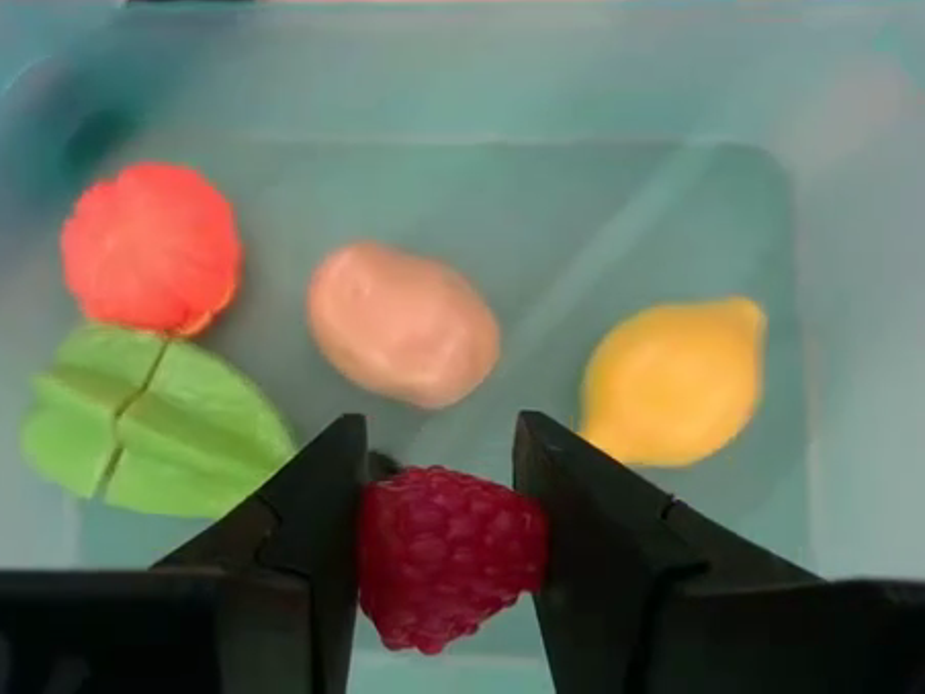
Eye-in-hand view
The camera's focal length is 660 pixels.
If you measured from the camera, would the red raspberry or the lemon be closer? the red raspberry
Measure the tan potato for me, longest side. approximately 5.4 centimeters
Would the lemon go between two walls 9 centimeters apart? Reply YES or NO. YES
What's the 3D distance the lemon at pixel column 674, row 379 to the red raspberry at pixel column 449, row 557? approximately 10.1 centimeters
